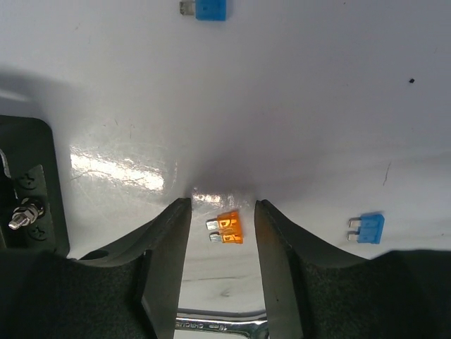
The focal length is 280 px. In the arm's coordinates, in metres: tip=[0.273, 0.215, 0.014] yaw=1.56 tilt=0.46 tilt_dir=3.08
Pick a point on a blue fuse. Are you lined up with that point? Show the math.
Blue fuse: at (199, 10)
Spot straight below the gripper: (217, 203)
Offset right in the image ≈ -0.004 m
Offset up in the image ≈ 0.091 m
Image right, in the arm's axes = (cos(yaw), sin(yaw)) = (cos(1.56), sin(1.56)) = (0.011, 1.000)
Image up, in the arm's axes = (-sin(yaw), cos(yaw)) = (-1.000, 0.011)
Move = offset right * image right + offset up * image up = -0.004 * (0.011, 1.000) + 0.091 * (-1.000, 0.011) = (-0.091, -0.003) m
Goal = tip + move = (0.273, 0.215) + (-0.091, -0.003) = (0.182, 0.212) m
Distance to move = sqrt((-0.091)^2 + (-0.003)^2) = 0.091 m
Lined up (within 0.02 m)? 0.091 >= 0.02, so no
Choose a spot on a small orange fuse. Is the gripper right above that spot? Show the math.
Small orange fuse: at (226, 225)
Spot straight below the gripper: (217, 203)
Offset right in the image ≈ 0.005 m
Offset up in the image ≈ -0.015 m
Image right, in the arm's axes = (cos(yaw), sin(yaw)) = (cos(1.56), sin(1.56)) = (0.011, 1.000)
Image up, in the arm's axes = (-sin(yaw), cos(yaw)) = (-1.000, 0.011)
Move = offset right * image right + offset up * image up = 0.005 * (0.011, 1.000) + (-0.015) * (-1.000, 0.011) = (0.015, 0.005) m
Goal = tip + move = (0.273, 0.215) + (0.015, 0.005) = (0.288, 0.220) m
Distance to move = sqrt(0.015^2 + 0.005^2) = 0.016 m
Lined up (within 0.02 m)? 0.016 < 0.02, so yes
